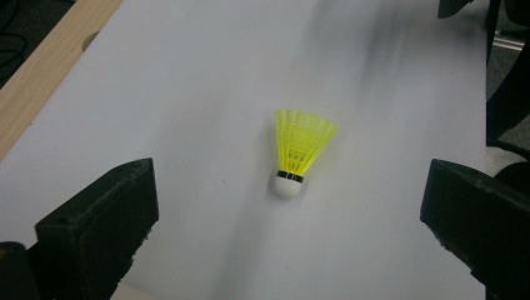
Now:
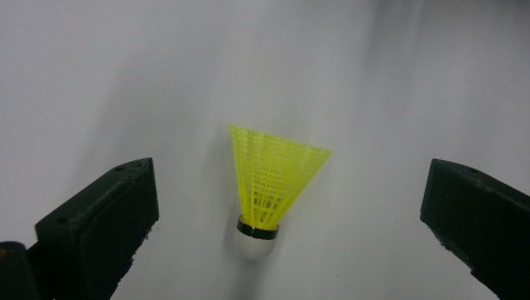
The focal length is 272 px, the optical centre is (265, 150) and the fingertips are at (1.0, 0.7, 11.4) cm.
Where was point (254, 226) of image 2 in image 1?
[288, 172]
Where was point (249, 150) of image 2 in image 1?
[287, 122]
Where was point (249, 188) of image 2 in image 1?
[285, 146]
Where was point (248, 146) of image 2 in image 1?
[286, 120]
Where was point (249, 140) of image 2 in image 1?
[287, 115]
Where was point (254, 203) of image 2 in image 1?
[288, 156]
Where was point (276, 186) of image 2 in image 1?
[303, 145]
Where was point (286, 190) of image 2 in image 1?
[310, 147]
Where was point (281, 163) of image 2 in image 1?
[307, 128]
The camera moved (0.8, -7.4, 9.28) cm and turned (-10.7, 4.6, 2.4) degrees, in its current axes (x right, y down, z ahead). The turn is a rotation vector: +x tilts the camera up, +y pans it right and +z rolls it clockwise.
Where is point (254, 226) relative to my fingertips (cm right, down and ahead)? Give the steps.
Same point in image 1: (288, 172)
Lens distortion: small
With the camera's turn undone = (288, 172) rotated by (10.7, -4.6, -2.4) degrees = (266, 121)
Shift in y = 121 − 226 = -105 px
Pixels from centre = 121 − 150 = -29 px
Depth = (focal length × move down − pixels from centre × move ahead) ÷ shift = (272 × (-7.4) − (-29) × 9.28) ÷ (-105) = (-2012.8 − (-269.12)) ÷ (-105) = -1743.68 ÷ (-105) = 16.6 cm
Right of the camera = (x − centre x) × depth ÷ focal length = (254 − 265) × 16.6 ÷ 272 = -0.7 cm
Down from the camera = (y − centre y) × depth ÷ focal length = (226 − 150) × 16.6 ÷ 272 = 4.6 cm
From the fingertips = (right, down, depth) − fingertips = (-0.7, 4.6, 16.6) − (1.0, 0.7, 11.4) = (-1.7, 3.9, 5.2) cm
Between the fingers? no
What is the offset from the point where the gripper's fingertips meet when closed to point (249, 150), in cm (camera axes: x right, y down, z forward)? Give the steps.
Same point in image 1: (287, 122)
Lens distortion: small
With the camera's turn undone = (287, 122) rotated by (10.7, -4.6, -2.4) degrees = (263, 69)
Shift in y = 69 − 150 = -81 px
Pixels from centre = 69 − 150 = -81 px
Depth = (focal length × move down − pixels from centre × move ahead) ÷ shift = (272 × (-7.4) − (-81) × 9.28) ÷ (-81) = (-2012.8 − (-751.68)) ÷ (-81) = -1261.12 ÷ (-81) = 15.6 cm
Right of the camera = (x − centre x) × depth ÷ focal length = (249 − 265) × 15.6 ÷ 272 = -0.9 cm
Down from the camera = (y − centre y) × depth ÷ focal length = (150 − 150) × 15.6 ÷ 272 = 0.0 cm
From the fingertips = (right, down, depth) − fingertips = (-0.9, 0.0, 15.6) − (1.0, 0.7, 11.4) = (-1.9, -0.7, 4.2) cm
Between the fingers? no
